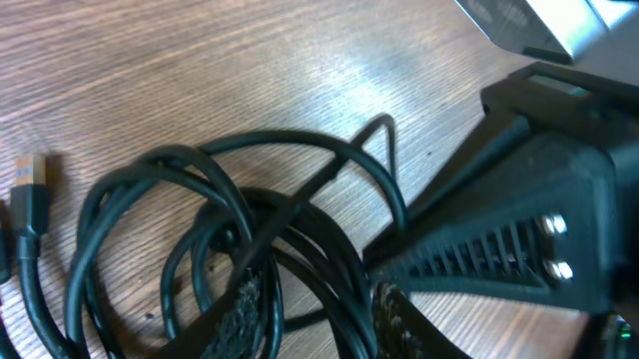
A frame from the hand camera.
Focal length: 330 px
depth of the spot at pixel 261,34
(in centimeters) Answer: Around 19.0 centimeters.
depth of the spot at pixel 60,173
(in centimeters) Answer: Around 13.8 centimeters.
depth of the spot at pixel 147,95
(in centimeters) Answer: Around 15.7 centimeters.
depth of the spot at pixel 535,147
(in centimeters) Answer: Around 9.9 centimeters.
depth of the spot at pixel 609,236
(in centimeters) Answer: Around 9.3 centimeters.
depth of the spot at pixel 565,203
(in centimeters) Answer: Around 9.1 centimeters.
